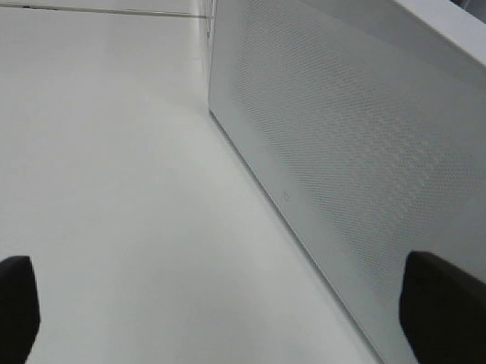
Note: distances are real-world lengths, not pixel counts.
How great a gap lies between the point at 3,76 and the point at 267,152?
0.355m

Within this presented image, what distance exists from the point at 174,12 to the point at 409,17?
1.677 ft

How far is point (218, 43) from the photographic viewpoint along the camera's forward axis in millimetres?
456

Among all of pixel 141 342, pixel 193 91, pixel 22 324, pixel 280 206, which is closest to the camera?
pixel 22 324

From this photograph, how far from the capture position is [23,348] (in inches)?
4.37

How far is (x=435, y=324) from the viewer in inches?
4.29

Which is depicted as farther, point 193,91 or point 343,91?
point 193,91

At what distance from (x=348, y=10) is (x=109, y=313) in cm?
28.4

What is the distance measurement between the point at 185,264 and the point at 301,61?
199 mm

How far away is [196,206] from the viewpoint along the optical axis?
0.443 m

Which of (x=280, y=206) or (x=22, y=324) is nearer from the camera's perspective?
(x=22, y=324)

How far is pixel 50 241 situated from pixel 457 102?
0.340 m

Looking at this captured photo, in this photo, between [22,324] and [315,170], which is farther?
[315,170]

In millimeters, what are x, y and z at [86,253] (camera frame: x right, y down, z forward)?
(-138, 63, 397)

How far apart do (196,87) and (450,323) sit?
1.635 ft

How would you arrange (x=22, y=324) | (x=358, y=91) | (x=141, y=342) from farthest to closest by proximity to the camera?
(x=141, y=342), (x=358, y=91), (x=22, y=324)

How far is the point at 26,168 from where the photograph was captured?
0.455 meters

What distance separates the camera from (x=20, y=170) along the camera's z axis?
0.453 meters

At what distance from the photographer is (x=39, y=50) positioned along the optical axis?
1.932ft

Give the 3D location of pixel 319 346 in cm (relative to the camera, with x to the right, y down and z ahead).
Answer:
(5.9, 12.9, 36.3)

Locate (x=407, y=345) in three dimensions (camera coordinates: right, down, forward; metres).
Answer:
(0.113, 0.112, 0.324)

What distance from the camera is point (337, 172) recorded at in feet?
1.099

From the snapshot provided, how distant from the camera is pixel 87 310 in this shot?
364 millimetres
